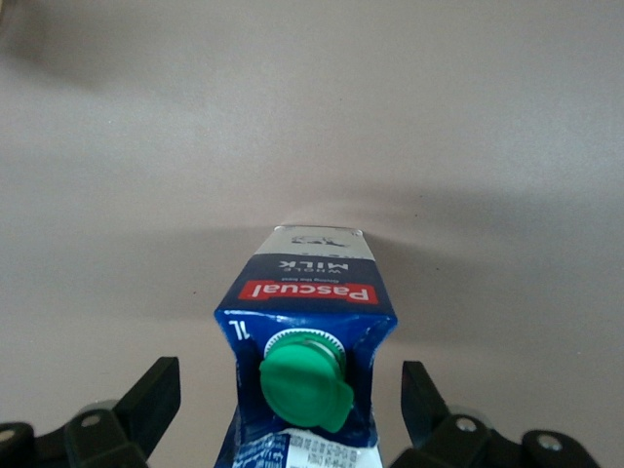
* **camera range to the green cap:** 13cm
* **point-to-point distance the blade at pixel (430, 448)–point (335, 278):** Not visible
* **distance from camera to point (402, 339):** 34cm
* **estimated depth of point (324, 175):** 31cm
